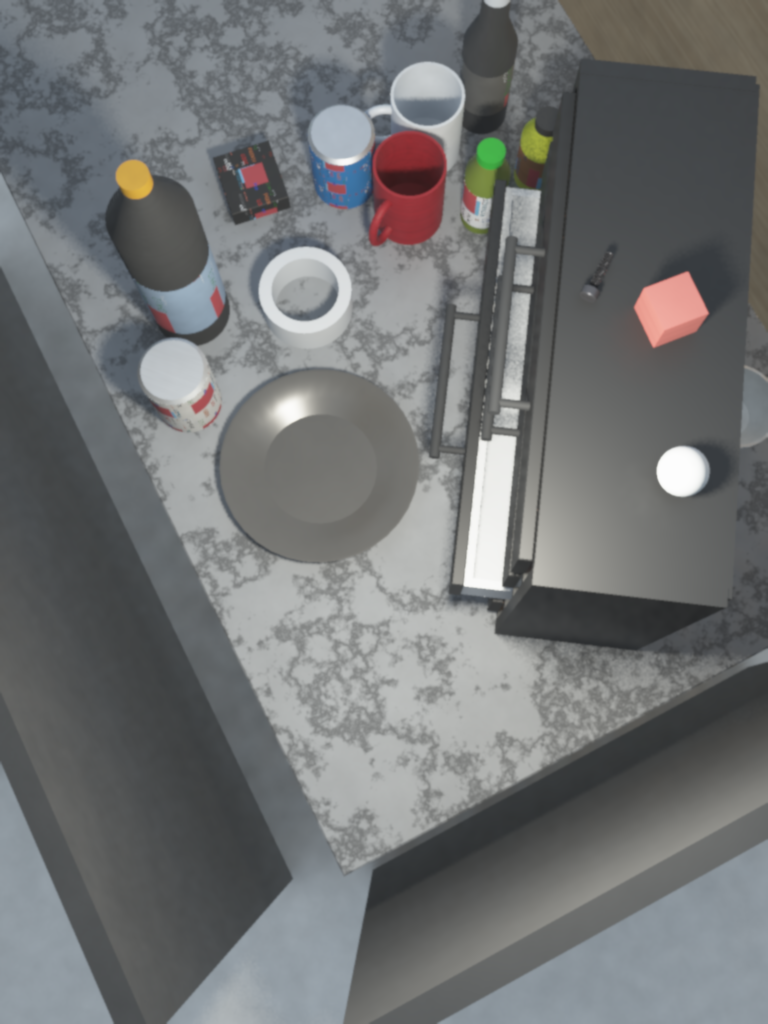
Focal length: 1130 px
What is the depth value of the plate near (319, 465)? 4.2 feet
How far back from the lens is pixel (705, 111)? 3.2 feet
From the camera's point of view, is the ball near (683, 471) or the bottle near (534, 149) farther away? the bottle
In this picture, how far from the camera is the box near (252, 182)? 4.3 feet
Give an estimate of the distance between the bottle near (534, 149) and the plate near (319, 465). 1.4 feet
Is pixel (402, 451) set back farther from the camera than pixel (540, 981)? no
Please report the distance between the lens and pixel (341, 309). 4.2 feet
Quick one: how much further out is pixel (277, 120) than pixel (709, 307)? 1.4 feet
